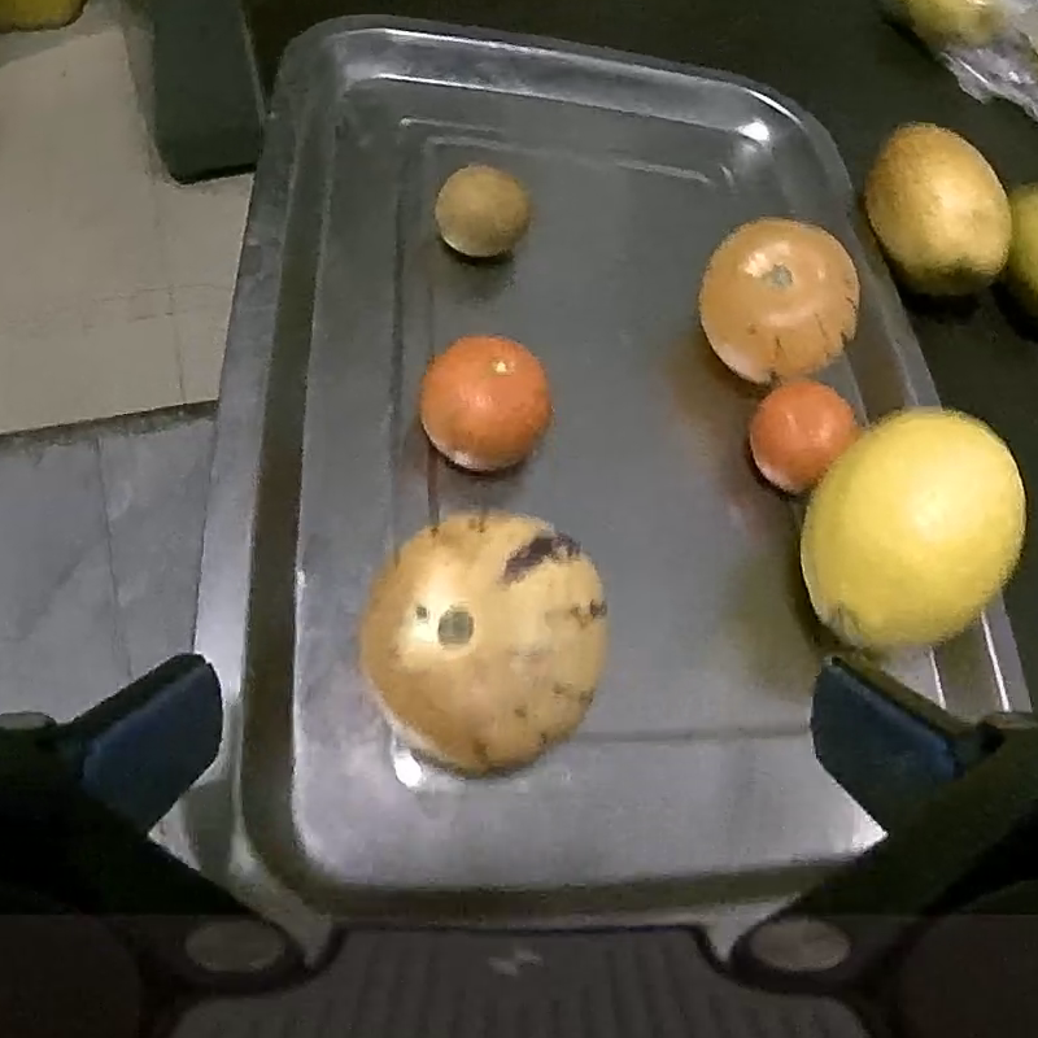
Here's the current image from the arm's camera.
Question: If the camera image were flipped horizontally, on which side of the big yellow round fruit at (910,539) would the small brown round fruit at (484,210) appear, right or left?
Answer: Right.

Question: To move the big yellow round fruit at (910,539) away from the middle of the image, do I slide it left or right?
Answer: Right.

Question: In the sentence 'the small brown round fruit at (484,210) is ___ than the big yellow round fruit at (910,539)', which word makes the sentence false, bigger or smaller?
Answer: Bigger.

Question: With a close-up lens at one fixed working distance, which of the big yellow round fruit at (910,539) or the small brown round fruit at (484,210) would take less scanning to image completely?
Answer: The small brown round fruit.

